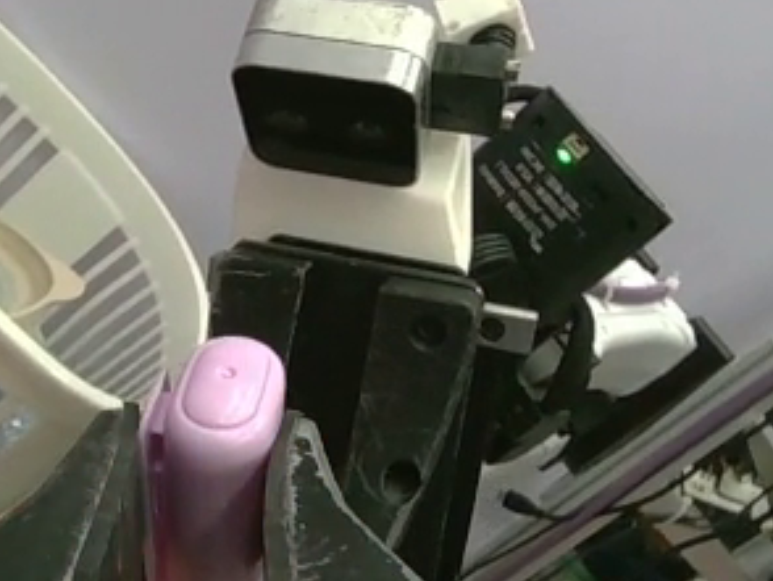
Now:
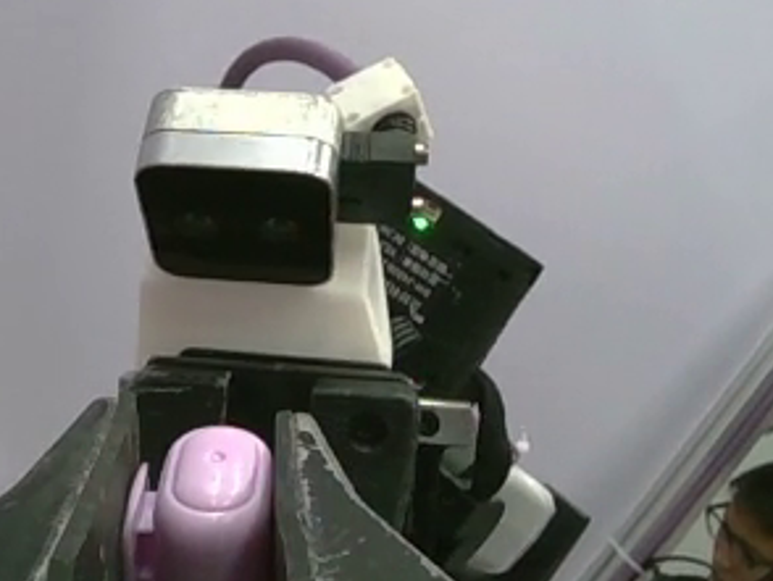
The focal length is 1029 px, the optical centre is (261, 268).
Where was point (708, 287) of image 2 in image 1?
out of view
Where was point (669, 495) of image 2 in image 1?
out of view
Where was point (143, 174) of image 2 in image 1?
moved
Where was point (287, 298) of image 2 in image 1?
moved
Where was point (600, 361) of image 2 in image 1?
out of view
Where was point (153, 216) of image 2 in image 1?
moved
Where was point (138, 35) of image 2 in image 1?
out of view
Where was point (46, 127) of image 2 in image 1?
out of view
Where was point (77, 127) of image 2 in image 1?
out of view
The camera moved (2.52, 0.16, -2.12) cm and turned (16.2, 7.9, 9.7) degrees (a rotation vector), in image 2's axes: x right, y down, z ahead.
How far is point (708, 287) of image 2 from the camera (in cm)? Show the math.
In image 1: out of view, so can't triangulate
Depth: about 75.9 cm
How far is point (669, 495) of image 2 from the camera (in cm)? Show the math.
In image 1: out of view, so can't triangulate
Depth: about 75.5 cm
